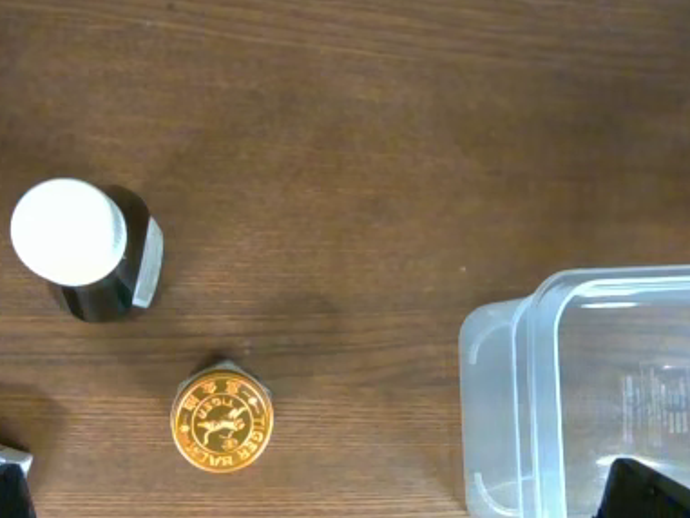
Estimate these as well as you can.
### Should someone who says the dark bottle at 86,230 appears right of the gripper in the wrist camera view be corrected?
Yes

### Which sideways error, right or left from the camera's view, does the dark bottle at 86,230 have when the gripper is the reference?
Left

